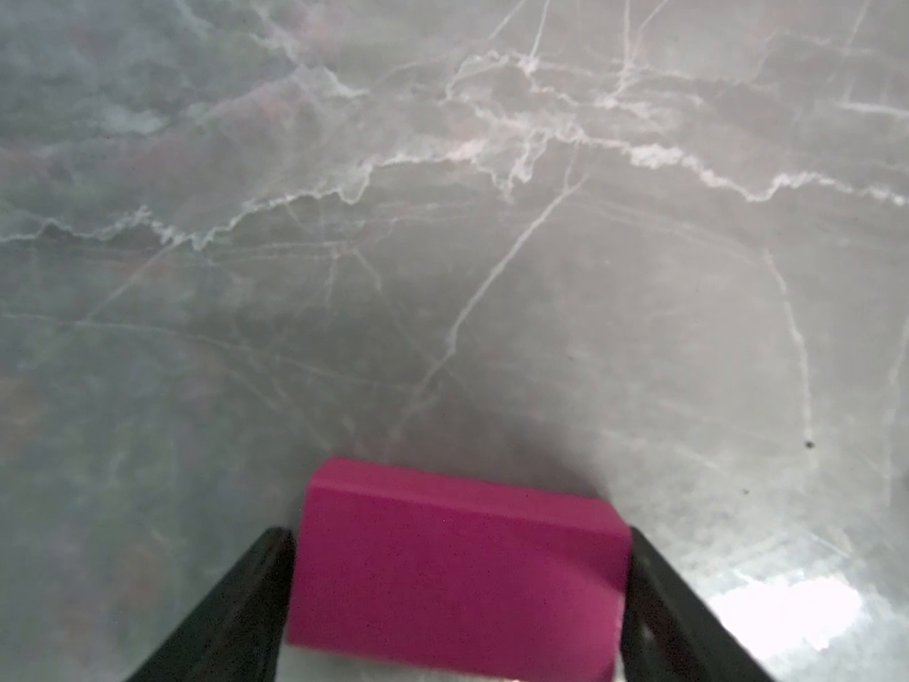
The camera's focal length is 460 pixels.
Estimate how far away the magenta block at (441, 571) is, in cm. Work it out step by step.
Physical span ~ 5.9 cm
Edges: (298, 549), (624, 601)
Span in the image = sqrt((624 - 298)**2 + (601 - 549)**2) = 330 px
Distance from the camera = focal length * physical span / span in the image = 460 * 5.9 / 330 = 8.2 cm
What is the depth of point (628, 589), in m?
0.08
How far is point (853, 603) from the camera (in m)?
0.10
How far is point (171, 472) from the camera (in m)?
0.10
